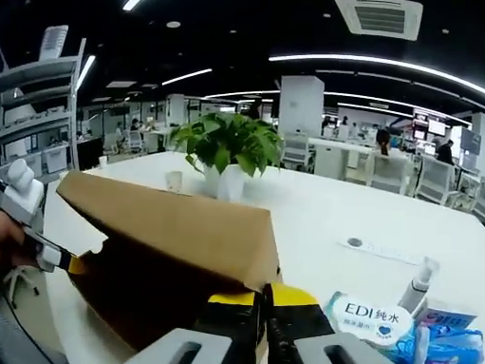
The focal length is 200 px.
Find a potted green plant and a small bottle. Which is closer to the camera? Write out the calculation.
Potted green plant: pixel (233, 144), depth ≈ 60.7 cm
Small bottle: pixel (417, 290), depth ≈ 19.5 cm
Depths: 19.5 < 60.7
Closer: small bottle
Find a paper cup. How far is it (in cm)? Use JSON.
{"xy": [172, 178], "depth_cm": 67.3}
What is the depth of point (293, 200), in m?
0.718
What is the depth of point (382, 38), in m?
2.131
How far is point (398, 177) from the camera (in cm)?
192.8
